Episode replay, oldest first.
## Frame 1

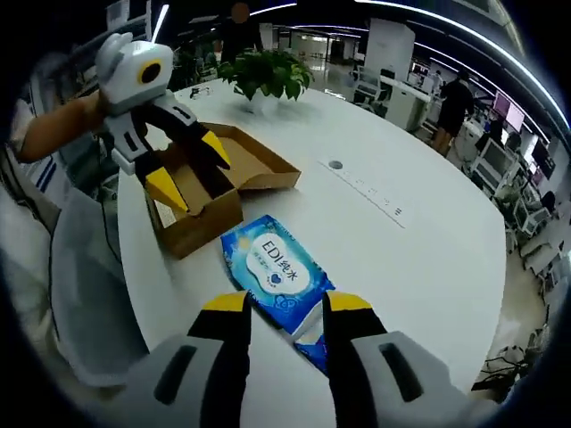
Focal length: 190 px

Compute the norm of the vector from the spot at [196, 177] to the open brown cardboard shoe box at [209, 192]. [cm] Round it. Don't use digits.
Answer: Eight centimetres.
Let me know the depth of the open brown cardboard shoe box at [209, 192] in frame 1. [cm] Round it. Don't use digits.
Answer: Forty-two centimetres.
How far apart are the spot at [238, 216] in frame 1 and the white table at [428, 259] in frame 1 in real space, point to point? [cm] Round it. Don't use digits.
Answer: Forty-two centimetres.
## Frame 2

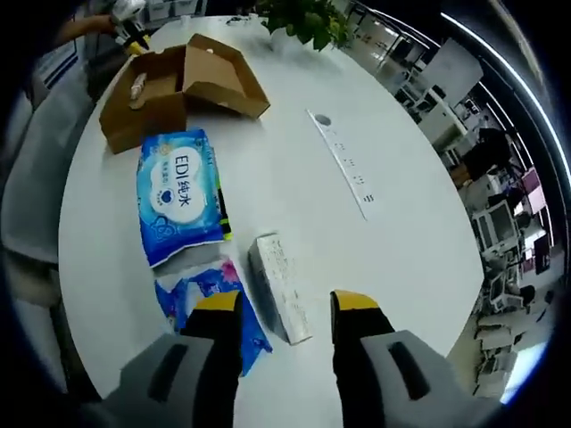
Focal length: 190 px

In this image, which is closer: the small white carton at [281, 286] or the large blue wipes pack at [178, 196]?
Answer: The small white carton.
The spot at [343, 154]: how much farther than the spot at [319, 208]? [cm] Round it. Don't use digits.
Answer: Seven centimetres.
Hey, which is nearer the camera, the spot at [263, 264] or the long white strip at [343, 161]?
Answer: The spot at [263, 264].
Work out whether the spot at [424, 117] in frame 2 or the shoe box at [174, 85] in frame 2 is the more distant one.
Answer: The spot at [424, 117] in frame 2.
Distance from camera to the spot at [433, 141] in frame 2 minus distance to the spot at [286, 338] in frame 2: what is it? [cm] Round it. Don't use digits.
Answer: One hundred eighty-four centimetres.
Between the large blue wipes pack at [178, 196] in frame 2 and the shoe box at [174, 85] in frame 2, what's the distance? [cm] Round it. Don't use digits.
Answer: Thirty-five centimetres.
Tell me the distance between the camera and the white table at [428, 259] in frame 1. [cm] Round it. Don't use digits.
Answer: Thirty-two centimetres.
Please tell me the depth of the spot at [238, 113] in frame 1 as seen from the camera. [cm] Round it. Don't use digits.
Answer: Seventy-four centimetres.
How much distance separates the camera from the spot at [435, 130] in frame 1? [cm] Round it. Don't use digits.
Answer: One hundred ninety centimetres.
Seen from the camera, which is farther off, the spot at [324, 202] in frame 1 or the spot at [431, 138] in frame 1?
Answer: The spot at [431, 138] in frame 1.
